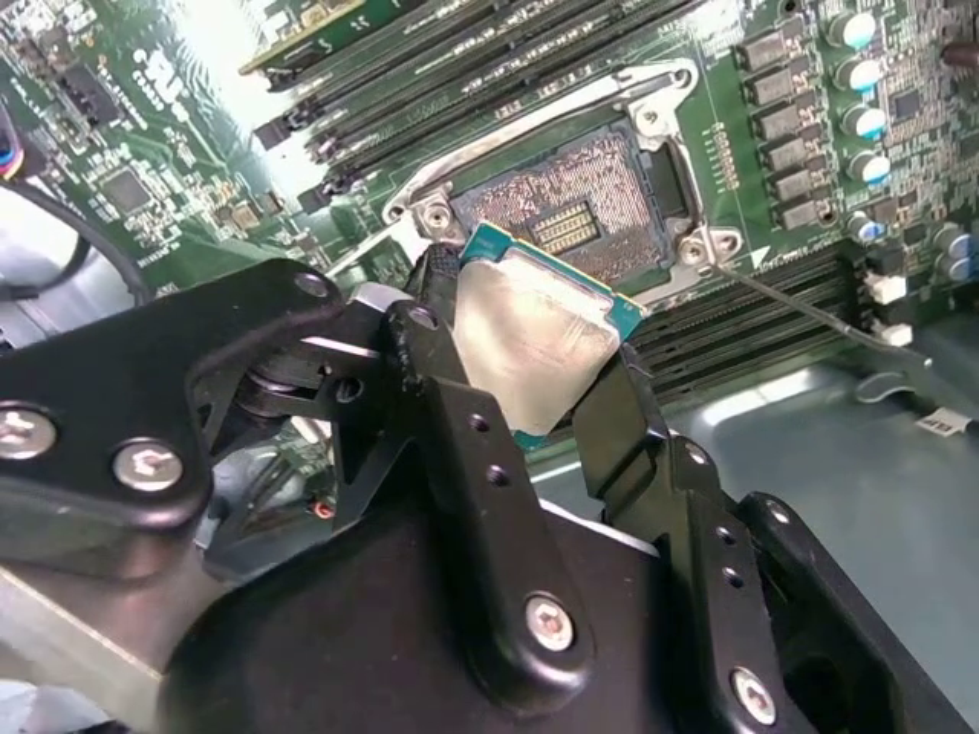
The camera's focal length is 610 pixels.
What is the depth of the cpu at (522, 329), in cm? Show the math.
Actual size ≈ 4.2 cm
Edge pixels: (457, 278), (591, 383)
Size in pixels = √((591 - 457)² + (383 - 278)²) = 170 px
Distance = focal length × actual size / size in pixels = 610 × 4.2 / 170 = 15.1 cm
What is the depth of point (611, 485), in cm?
12.8
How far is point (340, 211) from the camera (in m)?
0.195
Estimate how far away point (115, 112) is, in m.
0.178
